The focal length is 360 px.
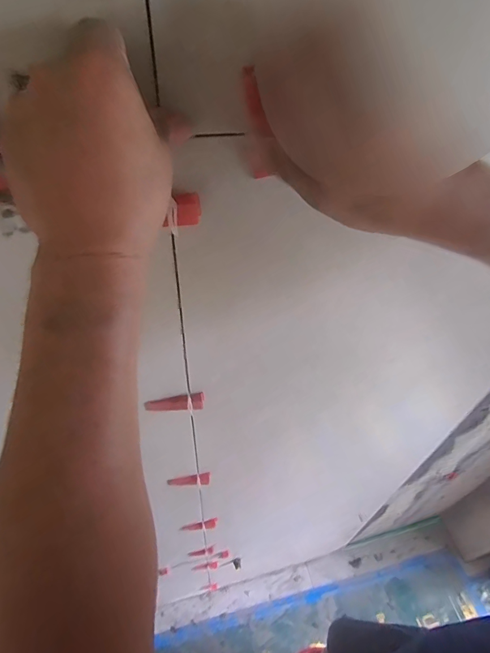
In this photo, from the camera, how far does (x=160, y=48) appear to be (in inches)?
8.50

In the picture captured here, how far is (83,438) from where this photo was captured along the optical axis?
0.168 m

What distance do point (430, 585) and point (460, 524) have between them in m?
0.288

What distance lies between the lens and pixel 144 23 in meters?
0.208

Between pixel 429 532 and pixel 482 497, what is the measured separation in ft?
0.945

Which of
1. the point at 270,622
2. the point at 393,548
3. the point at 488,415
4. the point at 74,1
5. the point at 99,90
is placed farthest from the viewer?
the point at 393,548

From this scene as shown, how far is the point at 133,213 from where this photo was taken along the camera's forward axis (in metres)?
0.179

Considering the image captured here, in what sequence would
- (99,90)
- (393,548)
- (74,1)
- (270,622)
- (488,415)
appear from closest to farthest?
(99,90), (74,1), (488,415), (270,622), (393,548)

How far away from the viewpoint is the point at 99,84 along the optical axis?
0.532 ft

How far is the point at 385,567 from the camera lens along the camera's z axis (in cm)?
156.0

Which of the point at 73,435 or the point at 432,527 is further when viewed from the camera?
the point at 432,527

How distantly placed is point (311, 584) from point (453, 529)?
694mm

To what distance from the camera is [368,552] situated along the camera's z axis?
156.0 centimetres

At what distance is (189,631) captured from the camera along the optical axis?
1.381 metres

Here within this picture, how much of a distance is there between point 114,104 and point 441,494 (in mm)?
1575

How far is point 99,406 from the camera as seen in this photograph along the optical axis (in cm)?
17.1

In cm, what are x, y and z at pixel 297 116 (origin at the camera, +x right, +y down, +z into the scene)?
(3.2, -12.6, 21.7)

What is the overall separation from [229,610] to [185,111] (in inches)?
67.75

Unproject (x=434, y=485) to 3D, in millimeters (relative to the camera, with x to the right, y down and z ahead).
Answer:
(666, 558, 1271)

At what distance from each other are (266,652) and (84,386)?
5.318 ft

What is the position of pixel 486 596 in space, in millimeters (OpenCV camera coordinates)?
(1011, 1131, 1513)

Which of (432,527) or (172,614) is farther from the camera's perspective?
(432,527)

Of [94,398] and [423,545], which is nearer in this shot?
[94,398]
